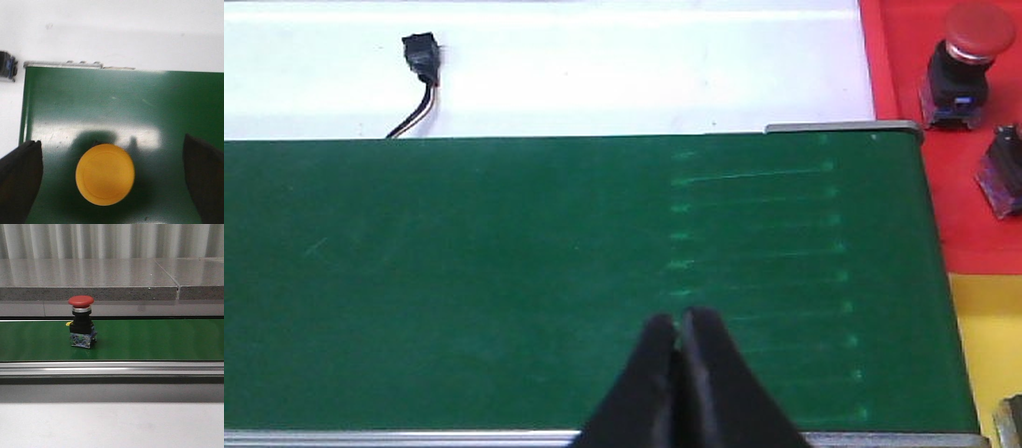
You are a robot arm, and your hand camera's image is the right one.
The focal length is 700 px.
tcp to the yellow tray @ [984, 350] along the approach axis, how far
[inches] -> About 8.3 inches along the axis.
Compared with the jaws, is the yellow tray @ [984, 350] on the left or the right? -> I'm going with right.
